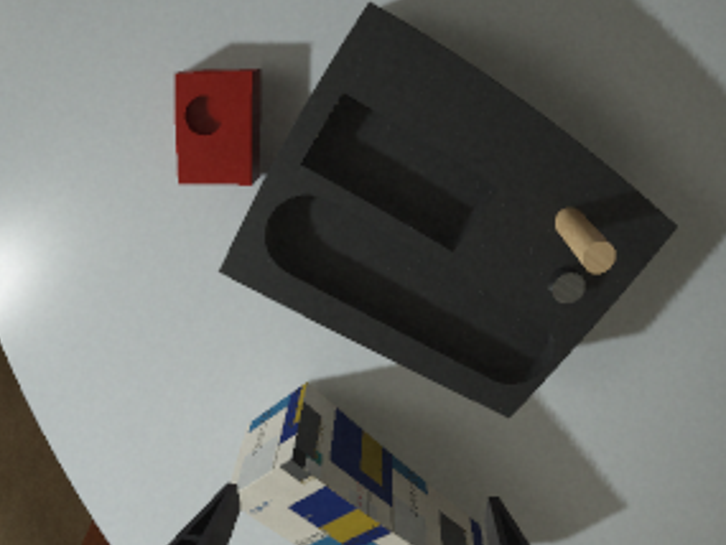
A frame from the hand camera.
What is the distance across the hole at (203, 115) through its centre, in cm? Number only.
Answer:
2
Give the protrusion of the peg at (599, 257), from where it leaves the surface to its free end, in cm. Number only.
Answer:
5
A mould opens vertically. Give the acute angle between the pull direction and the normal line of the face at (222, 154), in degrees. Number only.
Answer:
0
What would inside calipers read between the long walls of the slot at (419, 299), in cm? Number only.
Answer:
5
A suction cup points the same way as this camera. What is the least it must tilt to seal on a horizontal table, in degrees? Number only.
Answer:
26
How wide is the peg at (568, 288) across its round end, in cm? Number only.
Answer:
2
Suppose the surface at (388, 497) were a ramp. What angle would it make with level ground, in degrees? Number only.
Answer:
90
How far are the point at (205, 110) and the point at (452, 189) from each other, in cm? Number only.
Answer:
15
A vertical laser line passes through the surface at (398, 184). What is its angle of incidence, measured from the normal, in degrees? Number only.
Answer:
0
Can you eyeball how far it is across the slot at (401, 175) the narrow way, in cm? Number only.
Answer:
4
